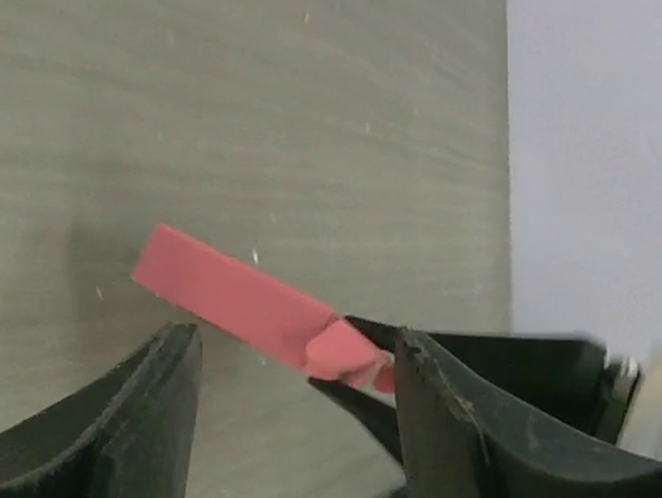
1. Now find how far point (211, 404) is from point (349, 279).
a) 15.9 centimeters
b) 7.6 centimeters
a) 15.9 centimeters
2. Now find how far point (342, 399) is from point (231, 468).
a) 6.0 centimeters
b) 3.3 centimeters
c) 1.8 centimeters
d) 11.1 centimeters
d) 11.1 centimeters
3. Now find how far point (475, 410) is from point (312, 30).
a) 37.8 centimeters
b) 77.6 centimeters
a) 37.8 centimeters
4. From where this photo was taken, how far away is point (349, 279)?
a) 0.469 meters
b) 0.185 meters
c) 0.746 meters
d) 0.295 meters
a) 0.469 meters
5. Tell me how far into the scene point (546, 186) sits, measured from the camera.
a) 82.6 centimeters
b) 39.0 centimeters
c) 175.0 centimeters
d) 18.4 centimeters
a) 82.6 centimeters
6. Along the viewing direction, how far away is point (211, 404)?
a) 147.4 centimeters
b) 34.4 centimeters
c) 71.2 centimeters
b) 34.4 centimeters
